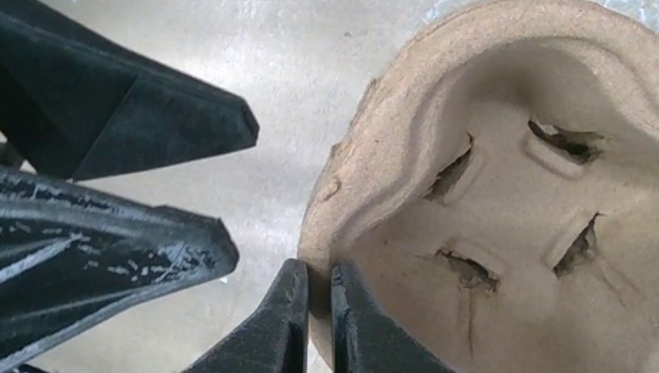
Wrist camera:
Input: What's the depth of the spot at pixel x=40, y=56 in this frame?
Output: ~164 millimeters
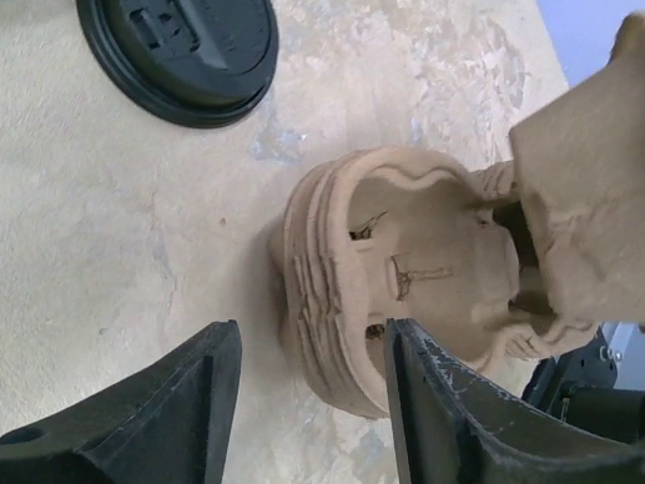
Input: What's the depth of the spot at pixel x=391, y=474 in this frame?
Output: ~288 millimeters
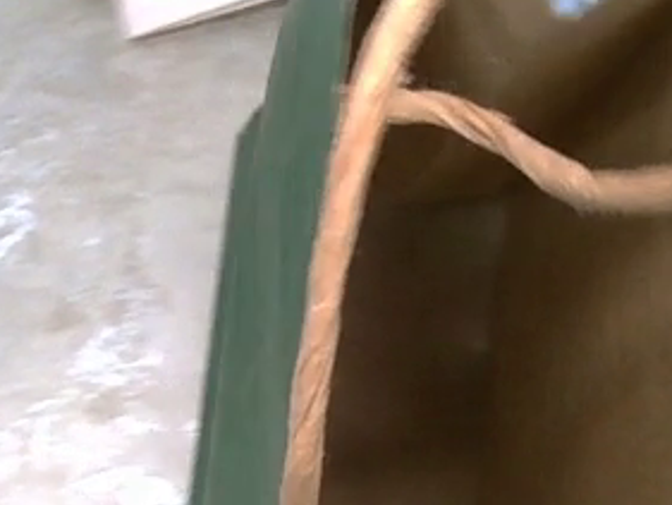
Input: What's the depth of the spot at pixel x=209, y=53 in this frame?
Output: ~407 millimeters
